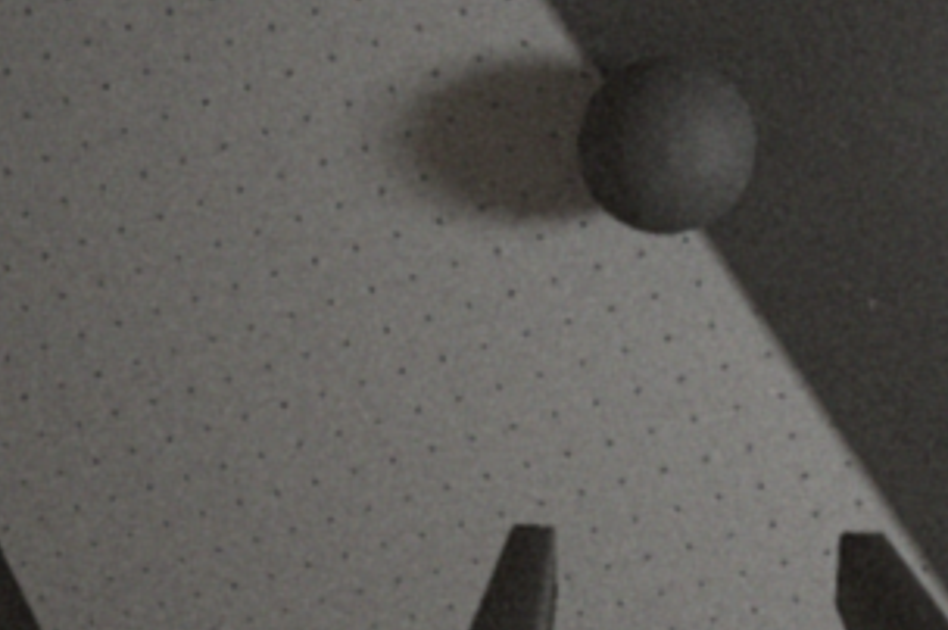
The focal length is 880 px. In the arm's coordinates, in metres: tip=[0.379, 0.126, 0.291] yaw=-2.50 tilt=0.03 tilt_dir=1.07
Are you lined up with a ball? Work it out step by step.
Ball: at (665, 145)
Where the gripper would land: (658, 225)
Error right in the image ≈ 0.002 m
Error up in the image ≈ 0.032 m
Image right, in the arm's axes = (cos(yaw), sin(yaw)) = (cos(-2.50), sin(-2.50)) = (-0.801, -0.598)
Image up, in the arm's axes = (-sin(yaw), cos(yaw)) = (0.598, -0.801)
Move = error right × image right + error up × image up = 0.002 × (-0.801, -0.598) + 0.032 × (0.598, -0.801) = (0.018, -0.027) m
New position = tip + move = (0.379, 0.126) + (0.018, -0.027) = (0.397, 0.099) m
Distance to move = √(0.018² + (-0.027)²) = 0.032 m
Lined up (within 0.02 m)? 0.032 ≥ 0.02, so no
